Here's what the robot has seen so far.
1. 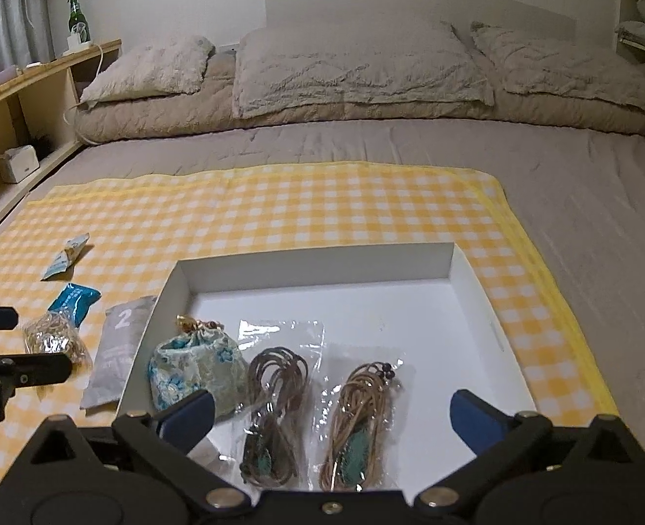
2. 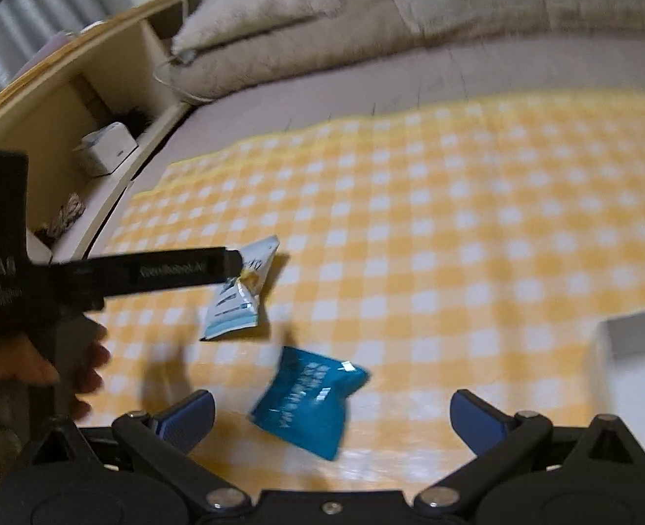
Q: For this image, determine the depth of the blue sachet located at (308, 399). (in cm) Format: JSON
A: {"result_cm": 22.2}
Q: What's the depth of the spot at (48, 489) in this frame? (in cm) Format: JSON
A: {"result_cm": 4.3}
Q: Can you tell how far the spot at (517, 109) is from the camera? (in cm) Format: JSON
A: {"result_cm": 36.3}
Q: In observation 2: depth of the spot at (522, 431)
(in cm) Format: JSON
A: {"result_cm": 7.1}
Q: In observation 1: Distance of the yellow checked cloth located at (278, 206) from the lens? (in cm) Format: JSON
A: {"result_cm": 56.8}
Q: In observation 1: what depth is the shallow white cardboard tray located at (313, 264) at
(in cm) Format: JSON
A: {"result_cm": 40.2}
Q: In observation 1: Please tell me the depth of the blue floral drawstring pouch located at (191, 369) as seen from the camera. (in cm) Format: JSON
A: {"result_cm": 28.8}
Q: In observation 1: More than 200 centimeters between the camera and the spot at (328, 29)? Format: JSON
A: {"result": false}
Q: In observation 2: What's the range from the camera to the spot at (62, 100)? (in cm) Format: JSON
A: {"result_cm": 68.1}
